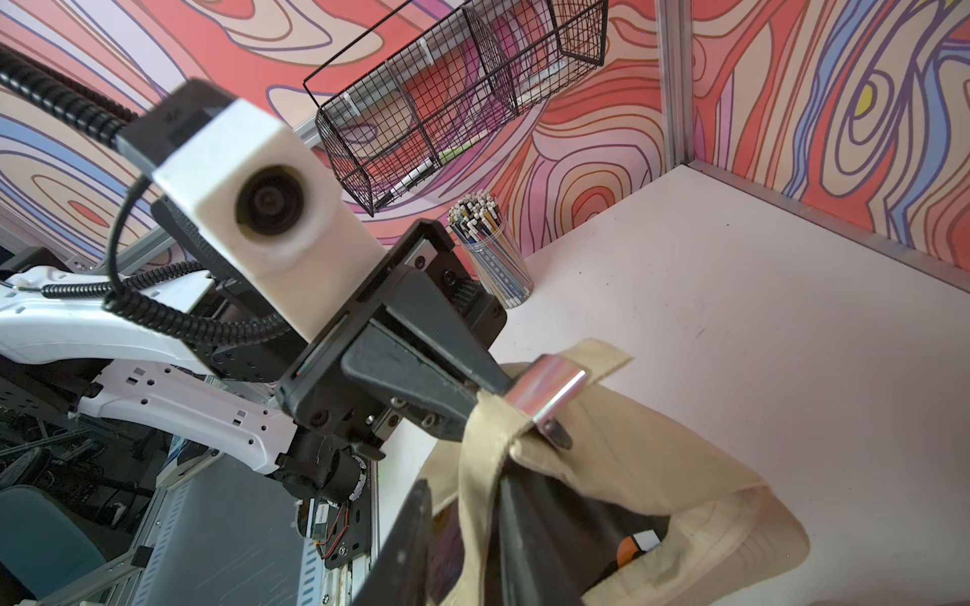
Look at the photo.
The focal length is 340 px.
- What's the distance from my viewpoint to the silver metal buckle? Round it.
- approx. 4 inches
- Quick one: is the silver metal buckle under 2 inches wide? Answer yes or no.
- yes
